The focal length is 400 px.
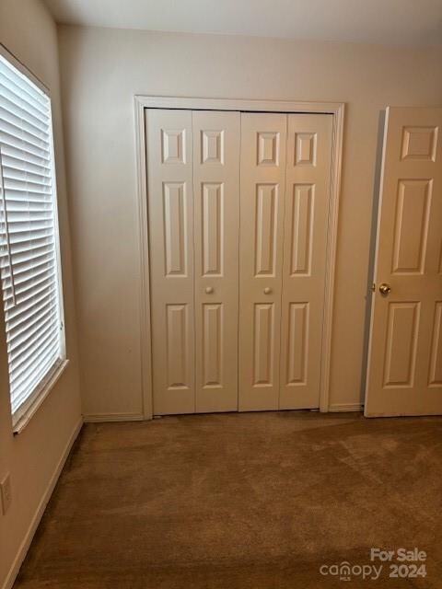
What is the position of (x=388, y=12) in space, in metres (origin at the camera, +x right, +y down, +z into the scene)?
(0.86, -1.45, 2.05)

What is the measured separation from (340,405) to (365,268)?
3.18 feet

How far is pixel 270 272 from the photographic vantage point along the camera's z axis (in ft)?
8.59

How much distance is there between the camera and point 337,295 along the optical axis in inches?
105

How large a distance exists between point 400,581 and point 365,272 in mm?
1699

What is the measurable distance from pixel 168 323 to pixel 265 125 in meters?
1.37

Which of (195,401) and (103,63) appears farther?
(195,401)

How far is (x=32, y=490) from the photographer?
1717 millimetres

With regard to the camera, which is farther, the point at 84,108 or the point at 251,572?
the point at 84,108

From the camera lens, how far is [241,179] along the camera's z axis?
2477mm

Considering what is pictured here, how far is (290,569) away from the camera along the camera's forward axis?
5.07 ft

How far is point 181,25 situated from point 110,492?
2.49m

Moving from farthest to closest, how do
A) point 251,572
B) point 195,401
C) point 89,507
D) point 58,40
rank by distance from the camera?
point 195,401 → point 58,40 → point 89,507 → point 251,572

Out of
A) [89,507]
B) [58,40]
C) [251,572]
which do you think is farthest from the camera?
[58,40]

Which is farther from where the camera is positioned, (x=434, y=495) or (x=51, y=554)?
(x=434, y=495)

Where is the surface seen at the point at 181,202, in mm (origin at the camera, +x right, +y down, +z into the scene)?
(-242, -565, 2465)

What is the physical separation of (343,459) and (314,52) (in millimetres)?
2374

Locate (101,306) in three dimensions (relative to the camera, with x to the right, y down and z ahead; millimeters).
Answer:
(-752, 73, 2520)

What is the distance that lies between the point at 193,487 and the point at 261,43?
2.49 meters

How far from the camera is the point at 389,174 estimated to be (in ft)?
7.99

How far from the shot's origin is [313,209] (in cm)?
255

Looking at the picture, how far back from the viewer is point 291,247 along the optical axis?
2.59 m

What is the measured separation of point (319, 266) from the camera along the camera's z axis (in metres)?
2.63
